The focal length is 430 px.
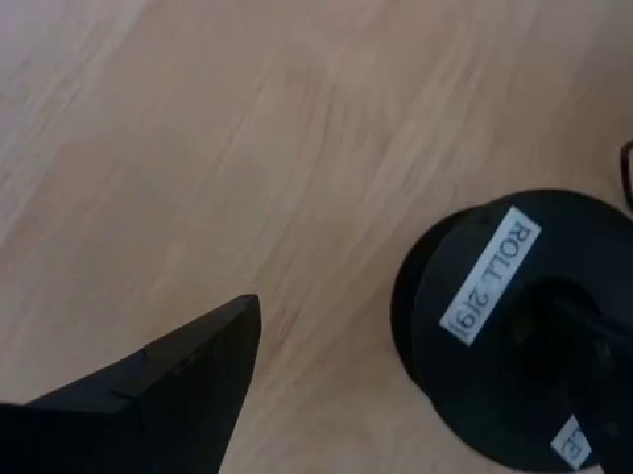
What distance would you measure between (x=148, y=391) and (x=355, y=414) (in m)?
0.080

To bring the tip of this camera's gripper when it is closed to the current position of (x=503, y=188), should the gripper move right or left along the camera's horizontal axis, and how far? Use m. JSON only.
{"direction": "right", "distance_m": 0.038}

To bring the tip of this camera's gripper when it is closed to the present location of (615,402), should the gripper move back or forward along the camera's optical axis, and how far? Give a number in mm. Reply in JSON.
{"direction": "back", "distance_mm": 35}

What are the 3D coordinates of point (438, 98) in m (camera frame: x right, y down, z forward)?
(0.039, -0.044, 0.133)

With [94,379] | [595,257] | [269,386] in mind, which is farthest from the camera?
[269,386]

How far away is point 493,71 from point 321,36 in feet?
0.186

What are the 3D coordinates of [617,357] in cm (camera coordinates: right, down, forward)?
(5.5, 2.2, 7.1)

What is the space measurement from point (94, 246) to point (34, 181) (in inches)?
1.02

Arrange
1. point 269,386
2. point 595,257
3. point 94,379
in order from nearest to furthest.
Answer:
point 94,379 → point 595,257 → point 269,386

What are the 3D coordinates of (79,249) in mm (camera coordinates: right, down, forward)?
(-69, 4, 132)

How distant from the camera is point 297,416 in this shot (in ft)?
0.420

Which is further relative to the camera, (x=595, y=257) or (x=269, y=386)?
(x=269, y=386)

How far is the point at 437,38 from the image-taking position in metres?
0.134

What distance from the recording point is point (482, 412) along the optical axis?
95 millimetres

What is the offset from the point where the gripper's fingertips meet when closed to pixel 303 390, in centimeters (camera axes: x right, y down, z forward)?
(-2.5, 2.6, 2.1)

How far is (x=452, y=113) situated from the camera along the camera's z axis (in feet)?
0.436

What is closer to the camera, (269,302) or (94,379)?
(94,379)

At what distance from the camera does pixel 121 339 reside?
130 millimetres

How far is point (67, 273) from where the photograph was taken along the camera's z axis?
0.432 ft

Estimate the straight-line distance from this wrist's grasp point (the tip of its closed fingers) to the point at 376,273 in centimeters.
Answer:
2.5

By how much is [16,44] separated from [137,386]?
0.124 m

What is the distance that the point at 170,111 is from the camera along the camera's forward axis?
0.134 meters

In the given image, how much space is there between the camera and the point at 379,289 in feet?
0.426

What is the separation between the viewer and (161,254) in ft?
0.432

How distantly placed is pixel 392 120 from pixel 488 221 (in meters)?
0.051

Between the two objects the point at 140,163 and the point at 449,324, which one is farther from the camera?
the point at 140,163
